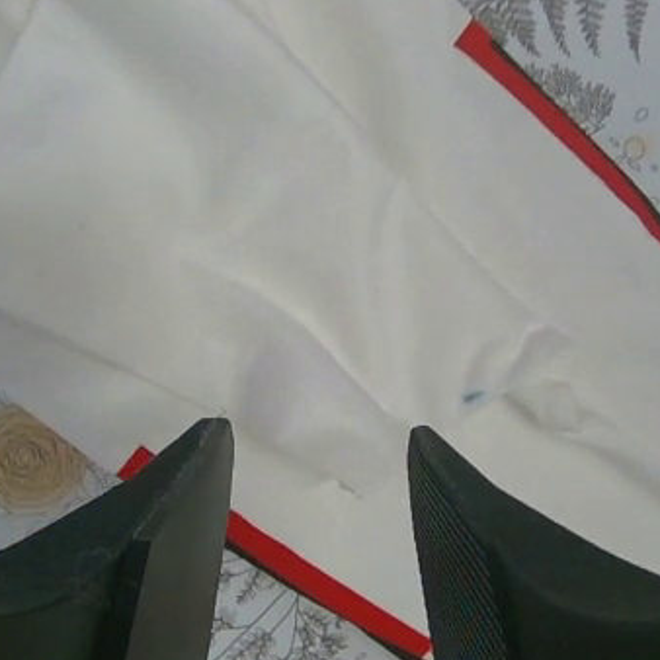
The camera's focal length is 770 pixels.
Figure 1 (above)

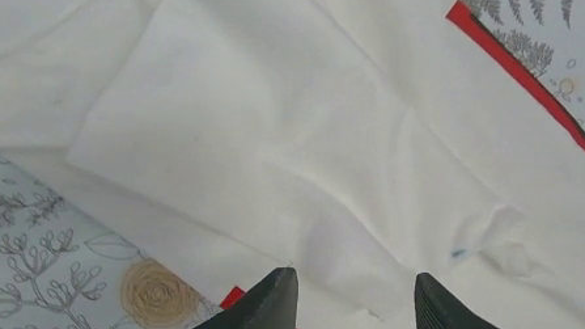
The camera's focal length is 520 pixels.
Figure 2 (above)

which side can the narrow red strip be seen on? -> right
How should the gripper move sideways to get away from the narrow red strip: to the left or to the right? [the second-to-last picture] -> left
